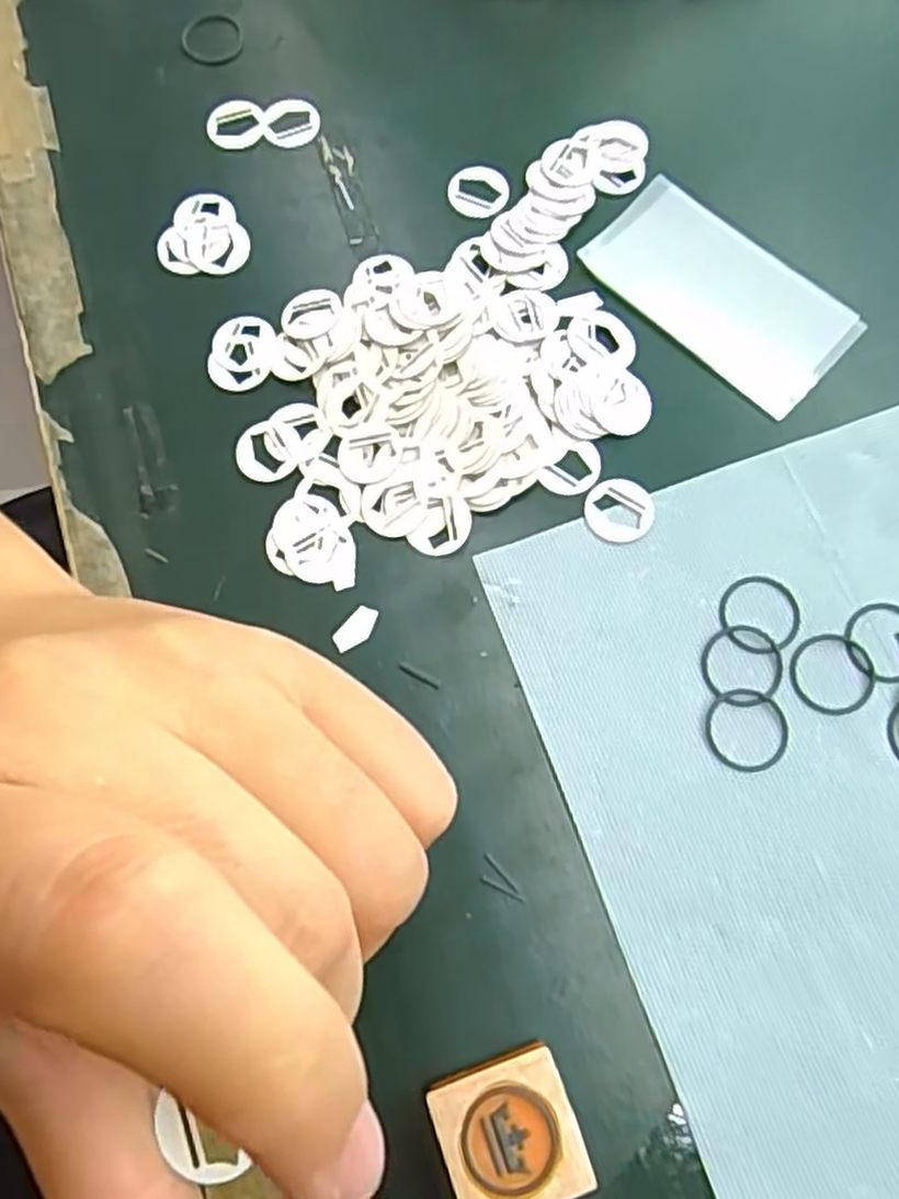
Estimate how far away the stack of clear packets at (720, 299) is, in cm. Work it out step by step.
Endpoints: (620, 214), (824, 376)
Physical span ≈ 7.6 cm
Apparent span = √((824 − 620)² + (376 − 214)²) = 260 px
Focal length ≈ 840 px
Depth = focal length × physical span ÷ apparent span = 840 × 7.6 ÷ 260 = 24.6 cm
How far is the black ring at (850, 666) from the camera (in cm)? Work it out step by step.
Endpoints: (789, 675), (876, 675)
Physical span ≈ 2.2 cm
Apparent span = 876 − 789 = 87 px
Depth = focal length × physical span ÷ apparent span = 840 × 2.2 ÷ 87 = 21.2 cm
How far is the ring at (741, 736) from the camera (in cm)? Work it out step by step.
Endpoints: (702, 731), (789, 731)
Physical span ≈ 2.2 cm
Apparent span = 789 − 702 = 87 px
Depth = focal length × physical span ÷ apparent span = 840 × 2.2 ÷ 87 = 21.2 cm
